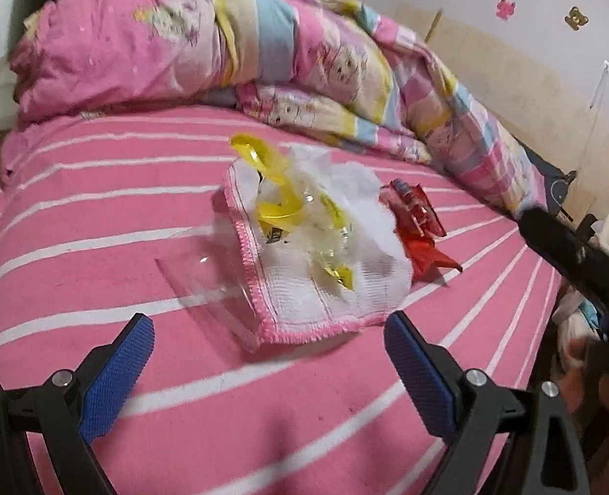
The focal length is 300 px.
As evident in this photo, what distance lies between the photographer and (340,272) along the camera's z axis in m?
0.211

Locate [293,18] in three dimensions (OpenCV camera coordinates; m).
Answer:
(-0.007, -0.393, 0.411)

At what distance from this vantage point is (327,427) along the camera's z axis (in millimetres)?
171

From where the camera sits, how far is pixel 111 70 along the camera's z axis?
12.31 inches

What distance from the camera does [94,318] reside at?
154mm

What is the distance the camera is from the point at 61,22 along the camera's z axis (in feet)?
0.826

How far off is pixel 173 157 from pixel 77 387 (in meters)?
0.316

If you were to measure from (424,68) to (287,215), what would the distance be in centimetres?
67.4

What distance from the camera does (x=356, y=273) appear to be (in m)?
0.245

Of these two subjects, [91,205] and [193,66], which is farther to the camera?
[193,66]

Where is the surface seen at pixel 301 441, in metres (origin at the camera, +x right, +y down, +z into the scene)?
(0.002, 0.119, 0.157)

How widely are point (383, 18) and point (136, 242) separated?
72.4 centimetres

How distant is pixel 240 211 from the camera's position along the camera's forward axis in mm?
214

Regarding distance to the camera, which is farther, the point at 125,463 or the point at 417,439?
the point at 417,439

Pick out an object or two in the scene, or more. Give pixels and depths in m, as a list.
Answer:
- pink-edged white cloth (320, 286): 0.206 m
- striped bed (222, 428): 0.144 m

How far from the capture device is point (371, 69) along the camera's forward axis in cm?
52.8

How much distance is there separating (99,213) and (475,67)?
2084mm

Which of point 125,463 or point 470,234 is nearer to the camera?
point 125,463
